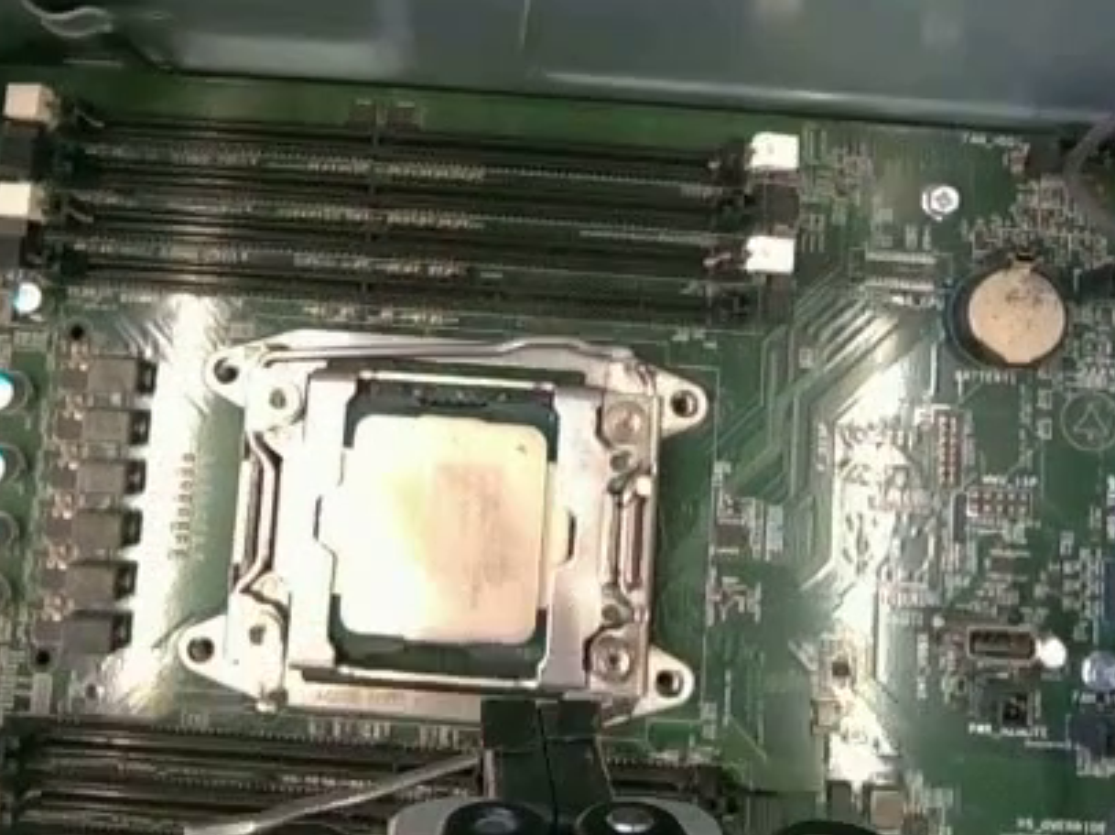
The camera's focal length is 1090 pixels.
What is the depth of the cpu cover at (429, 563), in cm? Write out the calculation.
True span ≈ 6.9 cm
Endpoints: (424, 694), (438, 340)
Apparent span = √((438 - 424)² + (694 - 340)²) = 354 px
Depth = focal length × true span / apparent span = 1090 × 6.9 / 354 = 21.2 cm
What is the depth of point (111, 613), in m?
0.217
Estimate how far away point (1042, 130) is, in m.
0.229
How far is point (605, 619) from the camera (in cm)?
21.3
